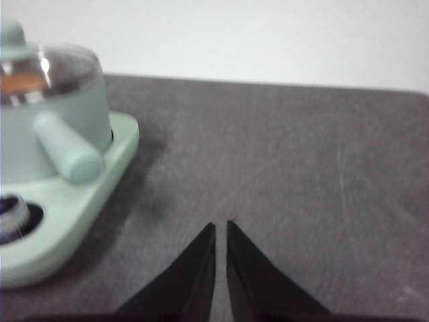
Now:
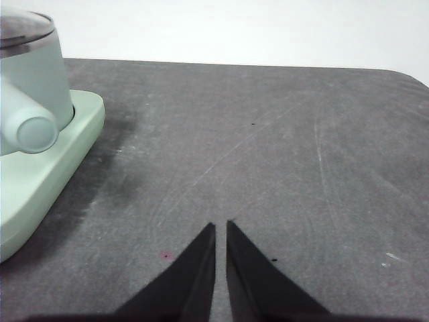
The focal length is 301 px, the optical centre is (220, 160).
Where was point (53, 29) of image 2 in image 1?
[98, 67]
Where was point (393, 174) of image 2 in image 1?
[415, 206]
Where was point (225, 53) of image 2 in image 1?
[252, 72]
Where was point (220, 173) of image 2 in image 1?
[244, 197]
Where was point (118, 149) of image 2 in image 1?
[150, 169]
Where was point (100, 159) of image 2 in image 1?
[133, 179]
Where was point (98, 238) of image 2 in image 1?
[132, 257]
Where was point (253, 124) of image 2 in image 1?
[276, 147]
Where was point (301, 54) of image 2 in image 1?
[327, 74]
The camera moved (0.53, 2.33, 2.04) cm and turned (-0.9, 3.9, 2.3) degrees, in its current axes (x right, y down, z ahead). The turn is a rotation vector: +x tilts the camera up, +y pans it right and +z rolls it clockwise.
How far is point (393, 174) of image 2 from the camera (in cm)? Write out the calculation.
Same point in image 1: (415, 206)
Lens distortion: small
Without the rotation = (415, 206) rotated by (0.9, -3.9, -2.3) degrees = (388, 192)
Shift in y = 192 − 174 = 18 px
Pixels from centre = 192 − 160 = 32 px
Depth = (focal length × move down − pixels from centre × move ahead) ÷ shift = (301 × 2.33 − 32 × 2.04) ÷ 18 = (701.33 − 65.28) ÷ 18 = 636.05 ÷ 18 = 35.3 cm
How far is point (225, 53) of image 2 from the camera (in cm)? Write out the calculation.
Same point in image 1: (252, 72)
Lens distortion: small
Without the rotation = (252, 72) rotated by (0.9, -3.9, -2.3) degrees = (228, 66)
Shift in y = 66 − 53 = 13 px
Pixels from centre = 66 − 160 = -94 px
Depth = (focal length × move down − pixels from centre × move ahead) ÷ shift = (301 × 2.33 − (-94) × 2.04) ÷ 13 = (701.33 − (-191.76)) ÷ 13 = 893.09 ÷ 13 = 68.7 cm
